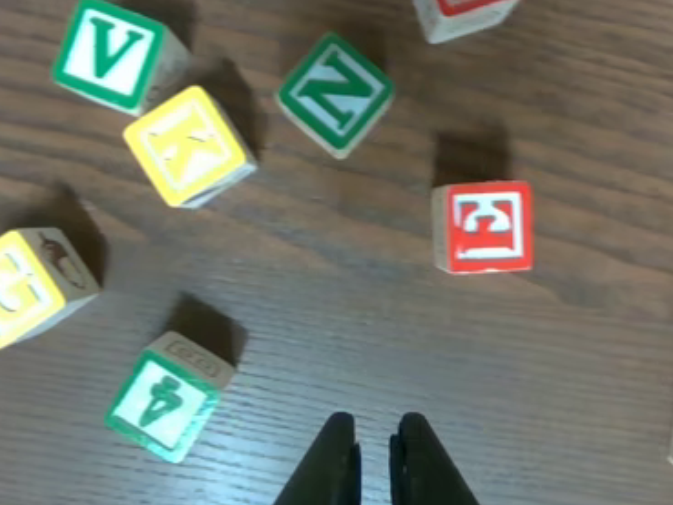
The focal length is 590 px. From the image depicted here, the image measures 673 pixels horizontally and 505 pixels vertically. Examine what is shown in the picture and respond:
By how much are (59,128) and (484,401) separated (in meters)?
0.193

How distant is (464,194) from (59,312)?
14.2 centimetres

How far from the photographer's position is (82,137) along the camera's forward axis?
0.227m

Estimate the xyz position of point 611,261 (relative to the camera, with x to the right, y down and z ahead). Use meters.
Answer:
(0.109, 0.004, 0.228)

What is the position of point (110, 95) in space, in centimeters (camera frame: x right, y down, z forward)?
(-7.3, -5.1, 19.5)

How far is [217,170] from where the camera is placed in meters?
0.197

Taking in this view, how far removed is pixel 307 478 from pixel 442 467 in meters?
0.018

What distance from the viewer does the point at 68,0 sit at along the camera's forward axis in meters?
0.224

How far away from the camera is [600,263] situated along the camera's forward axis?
0.228 m

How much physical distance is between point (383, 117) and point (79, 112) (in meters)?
0.114

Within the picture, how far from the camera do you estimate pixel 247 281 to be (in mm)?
229

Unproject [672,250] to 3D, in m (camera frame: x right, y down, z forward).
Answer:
(0.133, -0.001, 0.227)

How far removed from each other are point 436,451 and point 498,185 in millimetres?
132

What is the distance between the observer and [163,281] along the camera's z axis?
0.230 m

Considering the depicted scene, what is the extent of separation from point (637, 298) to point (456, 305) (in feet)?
0.238

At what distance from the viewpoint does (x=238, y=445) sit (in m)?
0.233

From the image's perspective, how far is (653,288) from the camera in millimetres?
228

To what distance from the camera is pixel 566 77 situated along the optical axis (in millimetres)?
223
